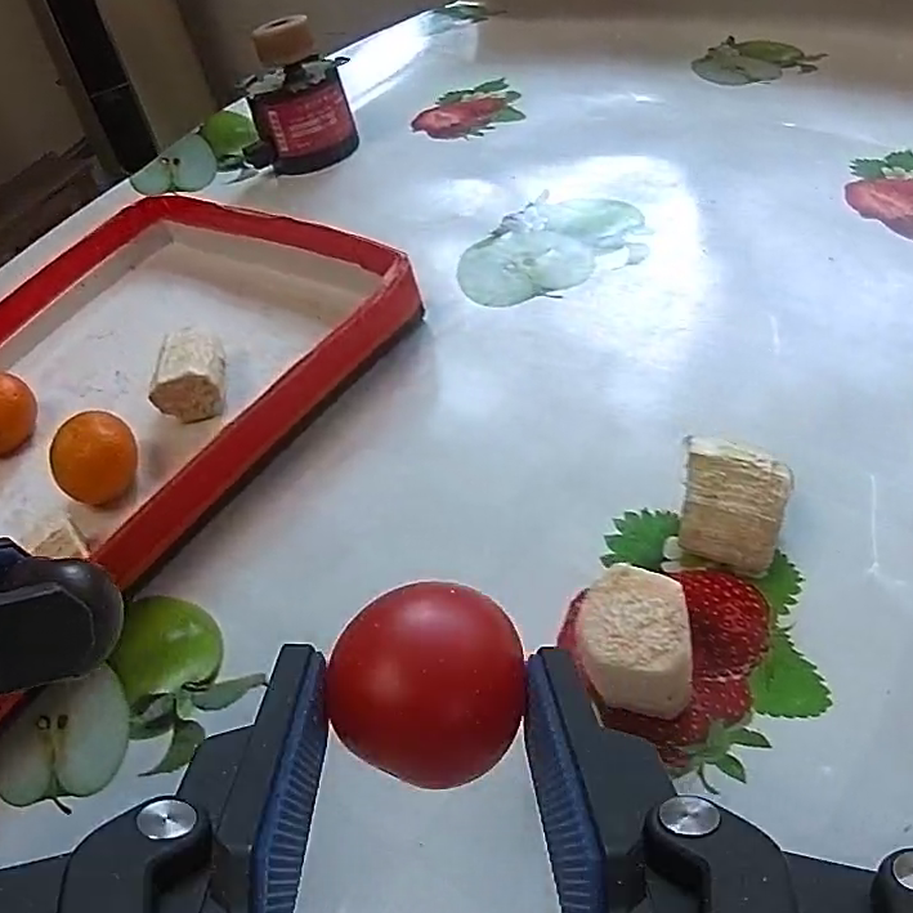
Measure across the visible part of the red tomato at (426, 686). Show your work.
True size ≈ 3.2 cm
Opposite edges: (384, 772), (475, 590)
Size in pixels = √((475 - 384)² + (772 - 590)²) = 203 px
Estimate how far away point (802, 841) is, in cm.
15.6
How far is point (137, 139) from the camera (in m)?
1.87
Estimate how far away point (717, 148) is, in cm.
37.0
